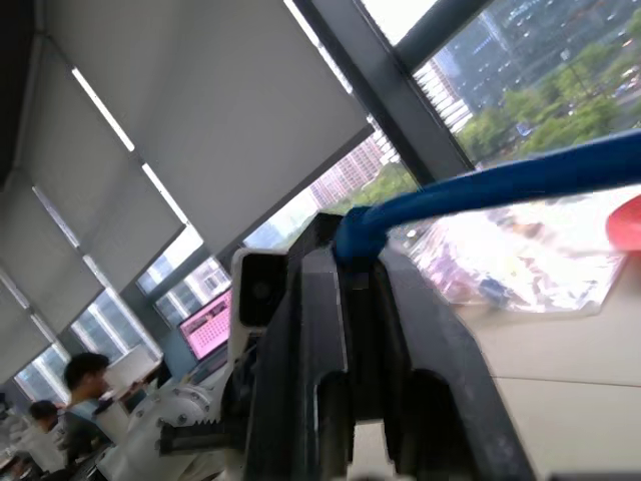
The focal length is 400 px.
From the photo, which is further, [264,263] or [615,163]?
[264,263]

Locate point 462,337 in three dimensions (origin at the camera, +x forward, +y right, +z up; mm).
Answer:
(63, 24, -16)

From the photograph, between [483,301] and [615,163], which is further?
[483,301]

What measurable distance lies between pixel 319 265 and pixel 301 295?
1.0 cm

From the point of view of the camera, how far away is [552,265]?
1.619 ft

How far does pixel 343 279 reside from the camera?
80mm

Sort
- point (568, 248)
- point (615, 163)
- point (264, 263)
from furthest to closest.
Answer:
point (568, 248)
point (264, 263)
point (615, 163)

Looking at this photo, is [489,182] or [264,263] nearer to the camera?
[489,182]

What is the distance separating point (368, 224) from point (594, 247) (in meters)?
0.537

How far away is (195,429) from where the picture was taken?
175mm

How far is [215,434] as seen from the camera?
0.172 m

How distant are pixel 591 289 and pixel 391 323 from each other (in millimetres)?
479

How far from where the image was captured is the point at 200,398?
0.833 feet

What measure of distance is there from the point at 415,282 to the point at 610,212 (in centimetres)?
55.7

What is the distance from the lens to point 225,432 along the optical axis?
0.173 metres

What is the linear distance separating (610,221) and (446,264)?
0.684 ft

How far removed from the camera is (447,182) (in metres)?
0.065

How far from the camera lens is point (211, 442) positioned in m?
0.171

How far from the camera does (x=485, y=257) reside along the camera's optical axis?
54.5 cm

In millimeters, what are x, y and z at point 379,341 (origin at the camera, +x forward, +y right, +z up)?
(70, 11, -18)

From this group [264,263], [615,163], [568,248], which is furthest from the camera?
[568,248]

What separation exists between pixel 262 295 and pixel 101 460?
160 millimetres

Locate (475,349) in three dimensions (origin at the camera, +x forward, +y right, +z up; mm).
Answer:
(62, 25, -17)
